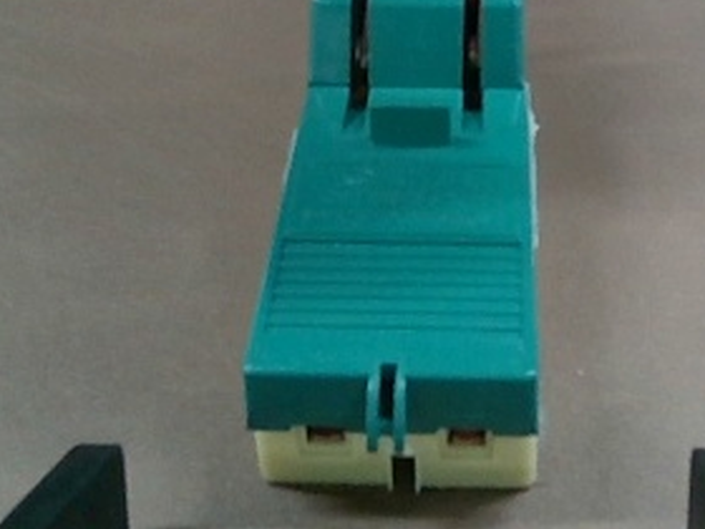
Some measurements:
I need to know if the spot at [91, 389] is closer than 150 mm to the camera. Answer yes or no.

no

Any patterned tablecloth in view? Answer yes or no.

no

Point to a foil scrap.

no foil scrap visible

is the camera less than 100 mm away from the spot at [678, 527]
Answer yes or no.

no

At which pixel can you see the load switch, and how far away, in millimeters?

[401, 255], 159 mm

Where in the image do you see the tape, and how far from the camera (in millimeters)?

no tape visible

